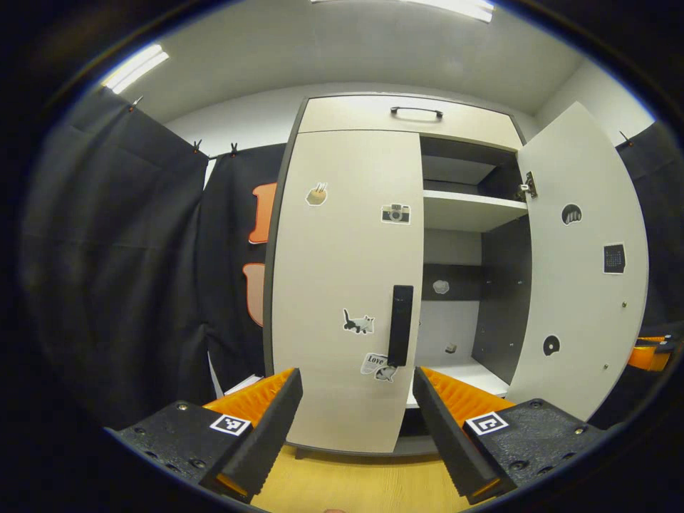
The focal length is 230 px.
Q: The spot at pixel (429, 276) and the spot at pixel (410, 251): which one is nearer to the camera?
A: the spot at pixel (410, 251)
Q: The shoe cabinet at (403, 114) is how far from the camera?
A: around 39 cm
Q: Can you tell if the spot at pixel (270, 112) is closer to the camera than the spot at pixel (405, 221)?
A: no
Q: Which has the lower depth value, the spot at pixel (349, 342) or the spot at pixel (241, 112)?
A: the spot at pixel (349, 342)
Q: Please report the distance between the lens and the spot at pixel (242, 309).
A: around 92 cm
Q: Determine the distance from the spot at pixel (241, 112) to the spot at pixel (410, 251).
A: around 153 cm
